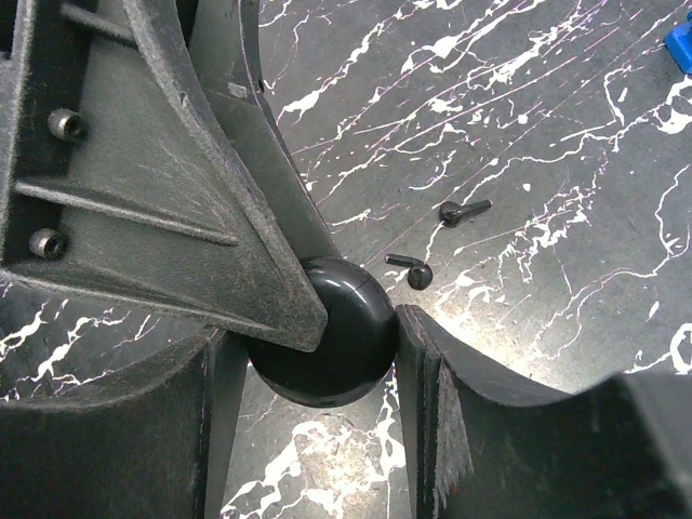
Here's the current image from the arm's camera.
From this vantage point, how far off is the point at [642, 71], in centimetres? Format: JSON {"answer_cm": 27.7}
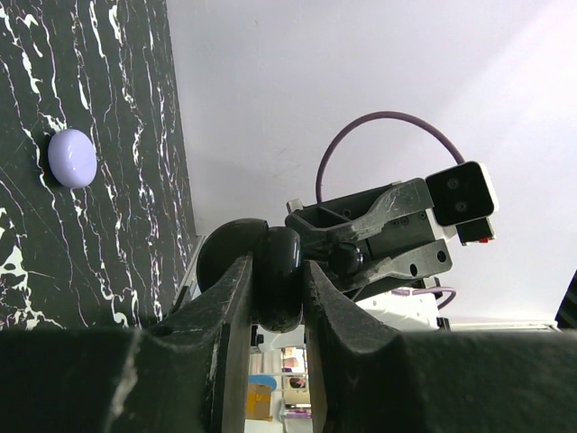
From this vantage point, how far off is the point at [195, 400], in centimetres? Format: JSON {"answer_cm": 5.6}
